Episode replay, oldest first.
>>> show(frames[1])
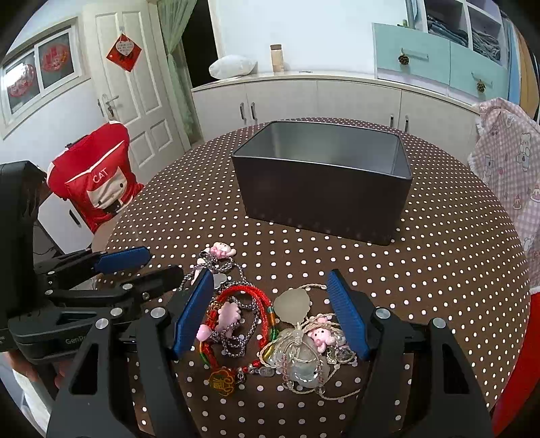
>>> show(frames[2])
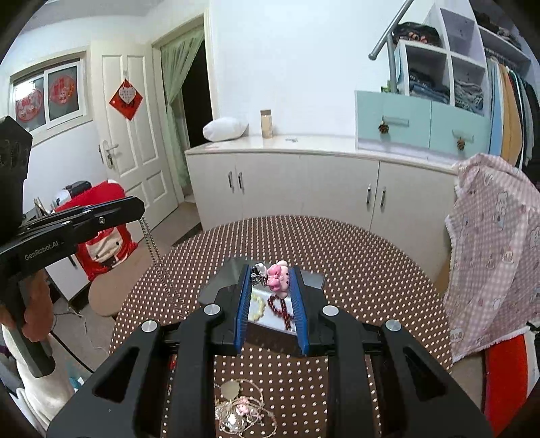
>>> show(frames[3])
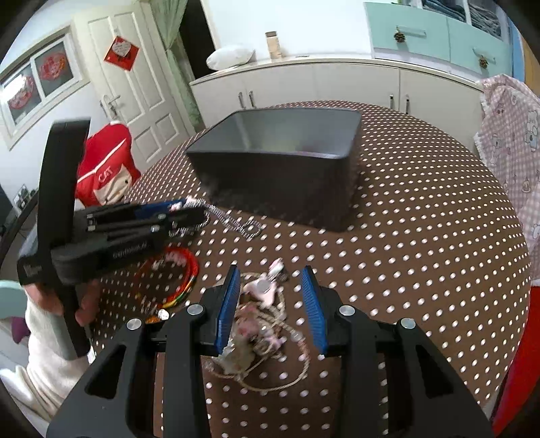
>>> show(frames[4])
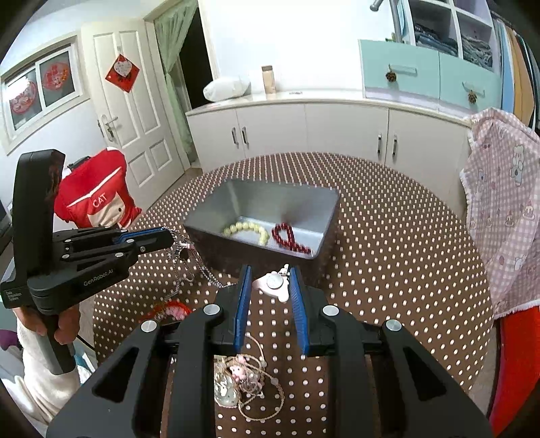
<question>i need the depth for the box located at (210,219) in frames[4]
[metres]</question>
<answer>0.240 m</answer>
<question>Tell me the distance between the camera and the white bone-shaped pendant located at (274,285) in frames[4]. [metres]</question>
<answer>0.119 m</answer>
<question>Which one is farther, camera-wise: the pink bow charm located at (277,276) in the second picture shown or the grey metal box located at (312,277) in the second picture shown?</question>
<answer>The grey metal box</answer>
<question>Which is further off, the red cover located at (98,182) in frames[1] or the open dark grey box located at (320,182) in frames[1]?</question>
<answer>The red cover</answer>
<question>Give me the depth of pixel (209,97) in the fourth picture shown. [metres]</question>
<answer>1.228 m</answer>
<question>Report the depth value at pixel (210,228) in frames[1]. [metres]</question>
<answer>0.202 m</answer>
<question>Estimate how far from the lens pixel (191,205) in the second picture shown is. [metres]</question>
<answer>2.294 m</answer>
